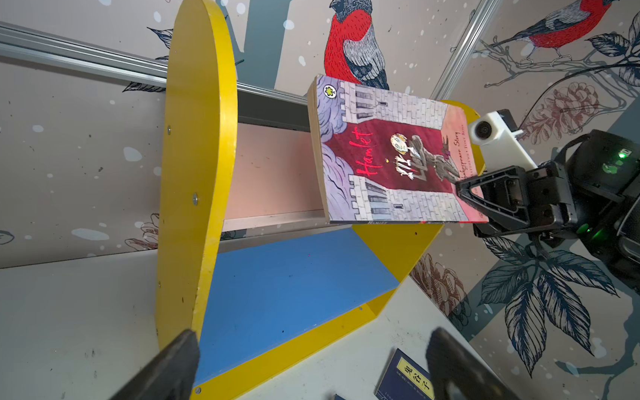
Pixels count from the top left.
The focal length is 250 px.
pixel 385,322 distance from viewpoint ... 721mm
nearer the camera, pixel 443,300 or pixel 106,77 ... pixel 106,77
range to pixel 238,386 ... 465mm
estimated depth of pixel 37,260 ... 515mm
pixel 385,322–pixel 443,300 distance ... 300mm
